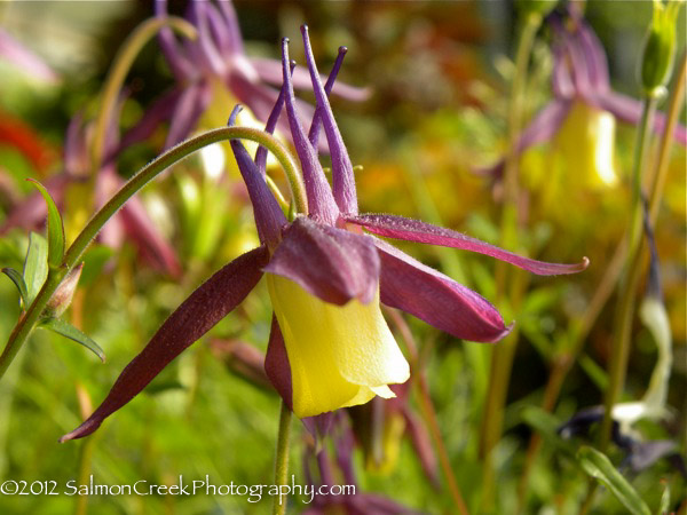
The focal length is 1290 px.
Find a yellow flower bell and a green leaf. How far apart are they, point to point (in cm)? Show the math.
Yellow flower bell: pixel (334, 349), depth ≈ 11.2 cm
Green leaf: pixel (53, 228), depth ≈ 11.6 cm
Offset across the image ≈ 2.7 cm
Depth offset = 11.6 - 11.2 = 0.4 cm
Straight-line distance = sqrt(offset across the image^2 + depth offset^2) = sqrt(2.7^2 + 0.4^2) = 2.7 cm
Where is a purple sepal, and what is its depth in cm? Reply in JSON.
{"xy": [453, 242], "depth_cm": 11.5}
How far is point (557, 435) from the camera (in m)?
0.16
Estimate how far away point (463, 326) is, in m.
0.12
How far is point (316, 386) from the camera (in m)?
0.11
